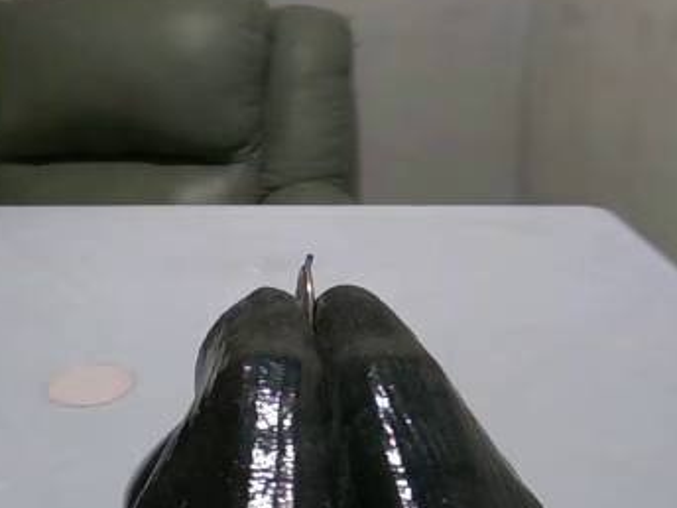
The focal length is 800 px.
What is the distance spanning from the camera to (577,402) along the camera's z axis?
1.430ft

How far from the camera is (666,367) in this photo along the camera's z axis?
0.483m

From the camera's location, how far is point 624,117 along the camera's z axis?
1121mm

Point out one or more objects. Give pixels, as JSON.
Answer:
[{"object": "thin metal hook", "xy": [306, 274]}]

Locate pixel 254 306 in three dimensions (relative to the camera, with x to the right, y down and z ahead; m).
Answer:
(-0.010, 0.006, 0.092)

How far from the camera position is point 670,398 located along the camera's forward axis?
0.446 m

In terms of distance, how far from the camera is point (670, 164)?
3.183ft

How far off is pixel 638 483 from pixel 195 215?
1.868ft

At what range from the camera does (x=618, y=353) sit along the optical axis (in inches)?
19.61

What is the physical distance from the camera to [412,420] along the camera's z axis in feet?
0.221

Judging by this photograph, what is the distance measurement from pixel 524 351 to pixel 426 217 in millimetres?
344

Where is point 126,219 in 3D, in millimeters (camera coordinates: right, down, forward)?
(-223, -37, 826)

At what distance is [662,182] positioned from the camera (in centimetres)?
99.2
